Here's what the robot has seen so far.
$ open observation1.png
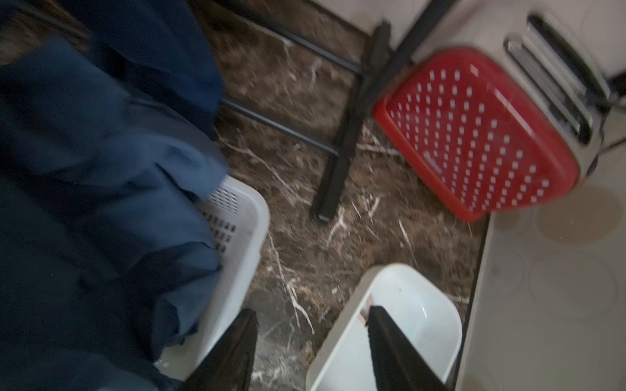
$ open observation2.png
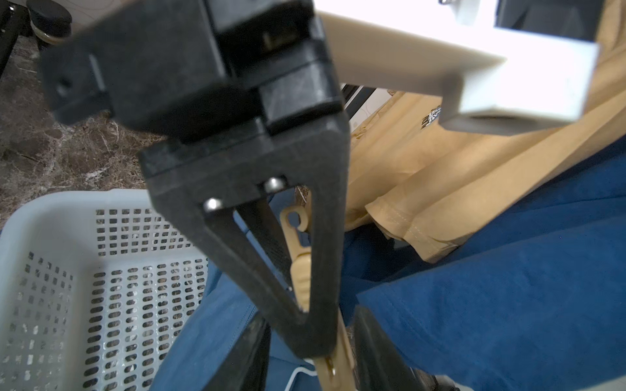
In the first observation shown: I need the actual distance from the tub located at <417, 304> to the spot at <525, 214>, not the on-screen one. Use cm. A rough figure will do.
around 30 cm
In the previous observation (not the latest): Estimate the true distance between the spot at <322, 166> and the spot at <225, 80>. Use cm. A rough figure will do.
around 22 cm
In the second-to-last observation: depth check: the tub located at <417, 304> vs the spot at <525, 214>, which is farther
the spot at <525, 214>
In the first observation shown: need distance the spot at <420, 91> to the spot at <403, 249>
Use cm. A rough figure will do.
around 25 cm
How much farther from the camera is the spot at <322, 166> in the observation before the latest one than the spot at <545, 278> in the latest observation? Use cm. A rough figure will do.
29 cm
